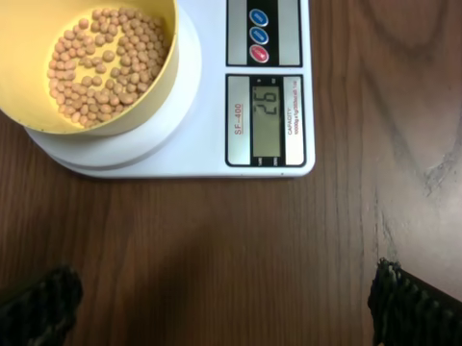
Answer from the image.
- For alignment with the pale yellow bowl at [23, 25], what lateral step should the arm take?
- 131 mm to the left
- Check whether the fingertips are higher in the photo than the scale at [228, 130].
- no
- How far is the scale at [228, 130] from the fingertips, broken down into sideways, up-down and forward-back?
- 1 mm to the right / 3 mm up / 138 mm forward
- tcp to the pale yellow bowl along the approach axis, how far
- 149 mm
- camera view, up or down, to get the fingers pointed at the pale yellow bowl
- up
